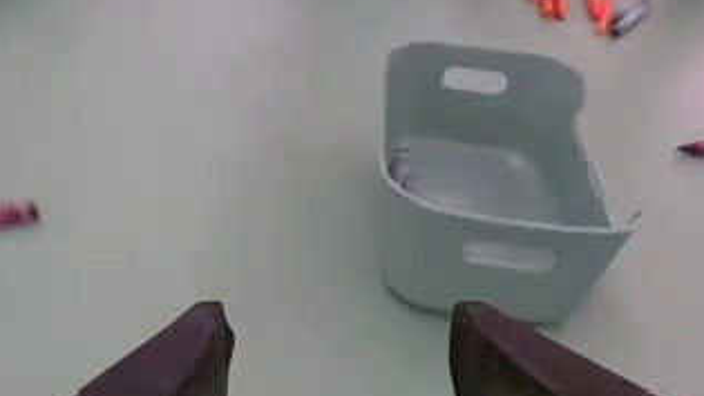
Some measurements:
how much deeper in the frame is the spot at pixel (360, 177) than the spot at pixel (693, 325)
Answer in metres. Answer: 0.058
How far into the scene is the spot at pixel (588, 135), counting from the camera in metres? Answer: 0.455
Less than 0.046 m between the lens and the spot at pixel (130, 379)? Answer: Nope
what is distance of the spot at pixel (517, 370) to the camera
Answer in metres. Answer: 0.085
